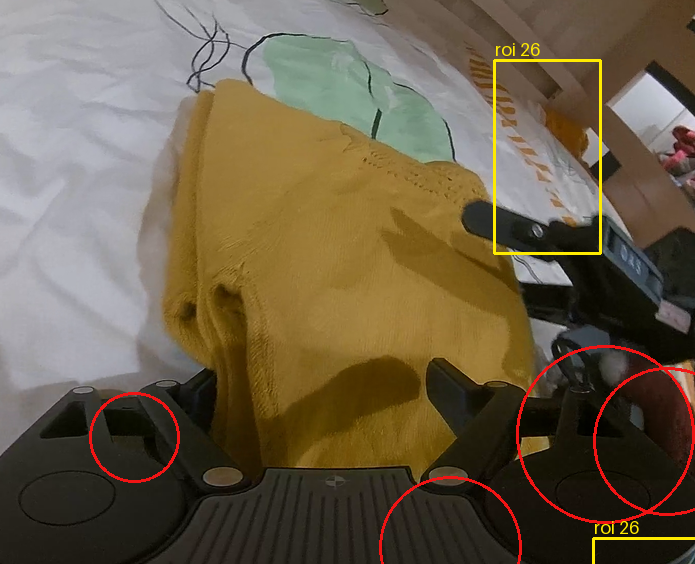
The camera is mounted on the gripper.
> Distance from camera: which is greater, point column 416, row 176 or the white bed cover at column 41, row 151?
Point column 416, row 176.
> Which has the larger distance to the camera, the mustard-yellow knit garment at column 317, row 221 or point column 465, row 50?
Point column 465, row 50.
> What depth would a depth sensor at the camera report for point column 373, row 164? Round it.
9 inches.
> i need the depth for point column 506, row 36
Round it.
37 inches.
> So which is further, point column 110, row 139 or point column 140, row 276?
Point column 110, row 139.
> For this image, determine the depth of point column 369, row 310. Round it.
6 inches.
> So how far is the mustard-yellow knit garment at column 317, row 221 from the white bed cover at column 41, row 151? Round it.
5 inches.
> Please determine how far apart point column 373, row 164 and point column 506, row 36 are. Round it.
44 inches.
